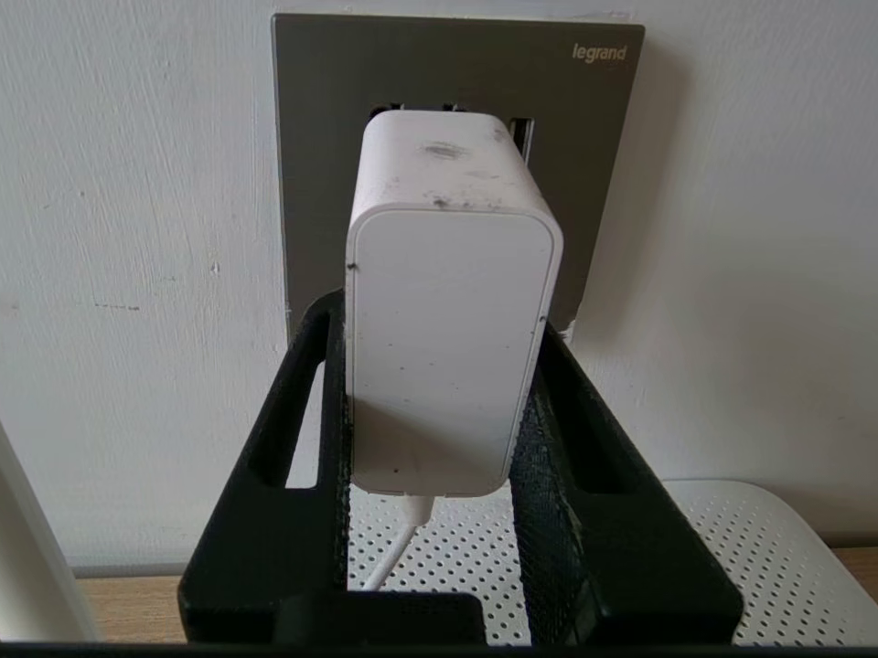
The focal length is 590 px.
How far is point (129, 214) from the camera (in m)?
0.165
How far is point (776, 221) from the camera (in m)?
0.180
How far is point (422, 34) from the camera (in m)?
0.137
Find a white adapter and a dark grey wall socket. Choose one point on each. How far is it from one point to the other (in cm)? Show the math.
White adapter: pixel (454, 238), depth ≈ 8.1 cm
Dark grey wall socket: pixel (542, 74), depth ≈ 14.4 cm
Gap in the image plane ≈ 5.9 cm
Depth gap = 14.4 - 8.1 = 6.3 cm
Distance = sqrt(gap in the image plane^2 + depth gap^2) = sqrt(5.9^2 + 6.3^2) = 8.6 cm
